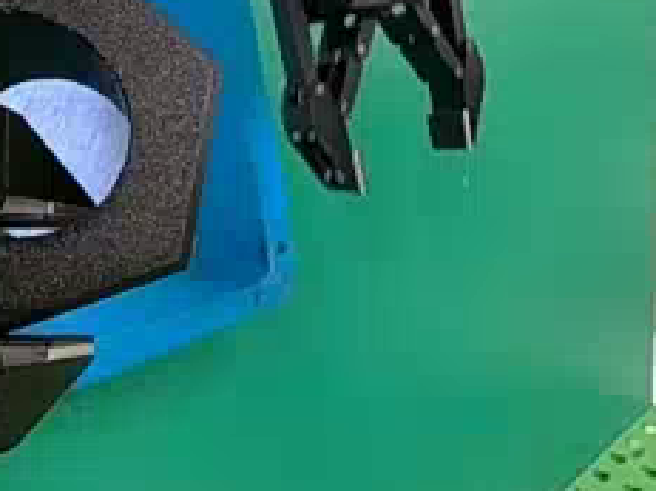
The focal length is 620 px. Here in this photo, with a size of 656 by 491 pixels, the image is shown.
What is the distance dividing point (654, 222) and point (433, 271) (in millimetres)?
515

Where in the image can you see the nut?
[171,149]

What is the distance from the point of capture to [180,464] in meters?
0.483

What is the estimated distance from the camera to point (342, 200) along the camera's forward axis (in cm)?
55.5

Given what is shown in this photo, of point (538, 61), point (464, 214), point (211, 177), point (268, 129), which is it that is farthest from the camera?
point (538, 61)

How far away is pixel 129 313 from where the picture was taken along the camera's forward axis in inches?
14.80

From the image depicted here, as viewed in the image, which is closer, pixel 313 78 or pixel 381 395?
pixel 313 78

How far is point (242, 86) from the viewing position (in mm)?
368

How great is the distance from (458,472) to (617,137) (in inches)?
19.95

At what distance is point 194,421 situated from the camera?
48.6cm

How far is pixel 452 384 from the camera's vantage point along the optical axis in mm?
683

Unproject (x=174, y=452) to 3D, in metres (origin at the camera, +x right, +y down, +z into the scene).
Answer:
(-0.121, 0.164, 0.479)

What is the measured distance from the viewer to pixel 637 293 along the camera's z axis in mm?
940

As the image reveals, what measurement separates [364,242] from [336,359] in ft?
0.368

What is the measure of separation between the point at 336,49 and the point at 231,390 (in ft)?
1.043

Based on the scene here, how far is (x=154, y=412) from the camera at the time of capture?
46.5cm

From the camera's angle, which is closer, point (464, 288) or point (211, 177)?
point (211, 177)

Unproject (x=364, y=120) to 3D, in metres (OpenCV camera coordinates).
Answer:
(0.034, -0.112, 0.561)
